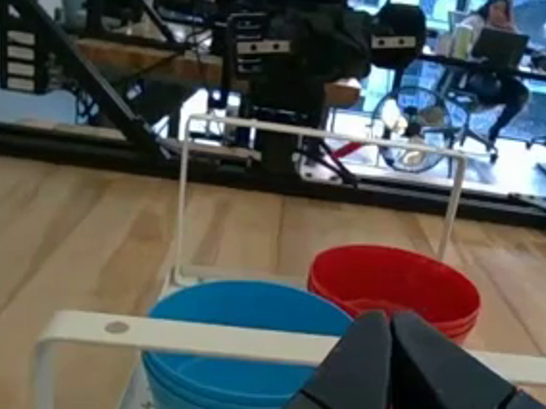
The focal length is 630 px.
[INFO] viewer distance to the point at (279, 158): 76.1 centimeters.
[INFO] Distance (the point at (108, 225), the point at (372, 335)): 53.9 centimeters.
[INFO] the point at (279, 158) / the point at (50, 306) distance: 37.0 centimeters.
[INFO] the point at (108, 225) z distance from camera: 60.5 centimeters.
